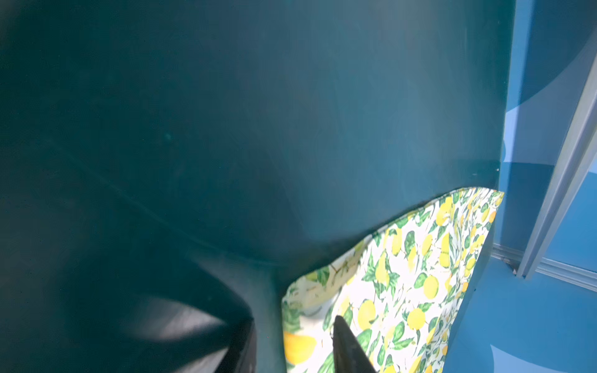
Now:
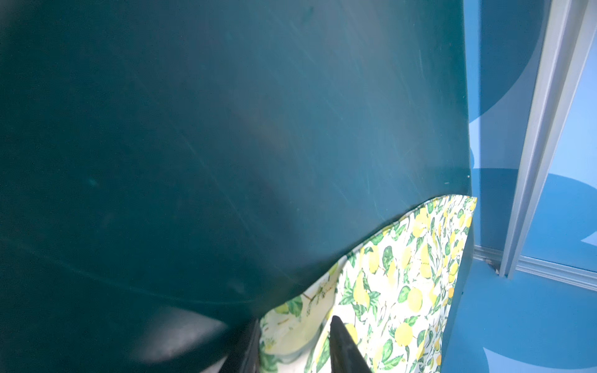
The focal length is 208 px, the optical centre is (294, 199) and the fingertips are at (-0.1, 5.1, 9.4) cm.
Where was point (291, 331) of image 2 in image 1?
[317, 298]
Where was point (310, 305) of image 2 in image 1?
[335, 276]
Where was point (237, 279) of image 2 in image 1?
[275, 243]
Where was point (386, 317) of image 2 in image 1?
[402, 300]
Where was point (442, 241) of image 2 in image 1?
[463, 234]
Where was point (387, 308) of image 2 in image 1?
[404, 291]
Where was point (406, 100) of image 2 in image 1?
[445, 84]
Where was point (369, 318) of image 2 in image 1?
[387, 297]
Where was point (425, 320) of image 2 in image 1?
[438, 308]
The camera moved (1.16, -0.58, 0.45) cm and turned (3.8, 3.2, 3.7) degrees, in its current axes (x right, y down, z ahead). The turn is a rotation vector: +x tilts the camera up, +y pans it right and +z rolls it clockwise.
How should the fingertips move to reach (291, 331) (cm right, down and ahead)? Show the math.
In image 1: (317, 298)
Lens distortion: small
Without the rotation = (317, 298) rotated by (-3.8, -3.2, -3.7) degrees = (313, 313)
Parallax in x = 313 - 291 = 22 px
Pixels from centre = 313 - 294 = 19 px
Depth = (focal length * move right - pixels from centre * move ahead) / parallax = (208 * 1.16 - 19 * 0.45) / 22 = (241.28 - 8.55) / 22 = 232.73 / 22 = 10.6 cm
Right of the camera: about -0.2 cm
Down from the camera: about 6.2 cm
From the fingertips = (right, down, depth) - fingertips = (-0.2, 6.2, 10.6) - (-0.1, 5.1, 9.4) = (-0.1, 1.1, 1.2) cm
Between the fingers? maybe
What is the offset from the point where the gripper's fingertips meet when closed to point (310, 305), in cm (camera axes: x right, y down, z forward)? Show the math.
In image 1: (335, 276)
Lens distortion: small
Without the rotation = (335, 276) rotated by (-3.8, -3.2, -3.7) degrees = (329, 289)
Parallax in x = 329 - 310 = 19 px
Pixels from centre = 329 - 294 = 35 px
Depth = (focal length * move right - pixels from centre * move ahead) / parallax = (208 * 1.16 - 35 * 0.45) / 19 = (241.28 - 15.75) / 19 = 225.53 / 19 = 11.9 cm
Right of the camera: about 0.9 cm
Down from the camera: about 5.5 cm
From the fingertips = (right, down, depth) - fingertips = (0.9, 5.5, 11.9) - (-0.1, 5.1, 9.4) = (1.0, 0.4, 2.5) cm
Between the fingers? no
